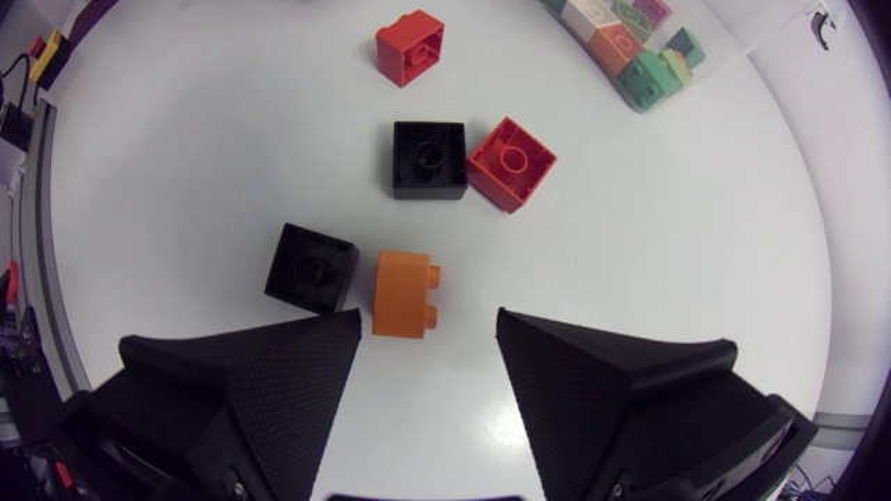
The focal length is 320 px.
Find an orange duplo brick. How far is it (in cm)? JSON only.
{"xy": [407, 273], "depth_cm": 11.5}
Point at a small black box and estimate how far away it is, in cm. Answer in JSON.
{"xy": [428, 141], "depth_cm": 13.8}
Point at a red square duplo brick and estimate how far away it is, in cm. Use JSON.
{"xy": [409, 41], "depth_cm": 13.5}
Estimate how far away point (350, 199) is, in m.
0.149
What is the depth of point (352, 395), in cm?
13.2
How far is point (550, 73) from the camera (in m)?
0.176
